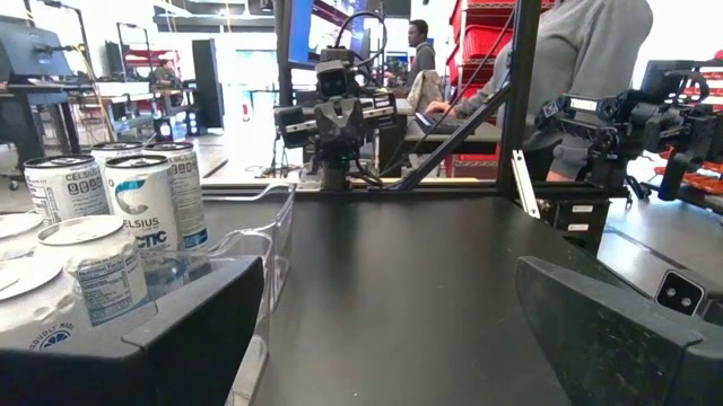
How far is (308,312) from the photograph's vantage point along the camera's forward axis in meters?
0.387

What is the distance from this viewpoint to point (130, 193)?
341 mm

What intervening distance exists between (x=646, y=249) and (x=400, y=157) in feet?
7.651

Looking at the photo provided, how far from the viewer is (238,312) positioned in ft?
0.288

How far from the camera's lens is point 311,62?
1.152m

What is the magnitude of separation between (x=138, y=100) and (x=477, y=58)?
387.1cm

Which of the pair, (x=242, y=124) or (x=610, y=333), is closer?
(x=610, y=333)

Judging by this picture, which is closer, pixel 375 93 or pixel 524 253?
pixel 524 253

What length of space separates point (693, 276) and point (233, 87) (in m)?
4.880

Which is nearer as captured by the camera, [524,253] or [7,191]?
[524,253]

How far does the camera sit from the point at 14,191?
319.3 cm

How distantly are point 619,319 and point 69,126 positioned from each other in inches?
189.69

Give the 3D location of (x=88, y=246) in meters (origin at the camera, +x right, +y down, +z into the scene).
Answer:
(-0.198, 0.028, 0.260)

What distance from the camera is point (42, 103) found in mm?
3451

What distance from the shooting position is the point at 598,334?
0.246 feet

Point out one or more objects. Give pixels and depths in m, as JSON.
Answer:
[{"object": "person", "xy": [588, 68], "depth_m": 1.080}]

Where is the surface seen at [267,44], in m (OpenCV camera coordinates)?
(-1.191, -1.988, 4.455)

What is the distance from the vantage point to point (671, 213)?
318.1cm
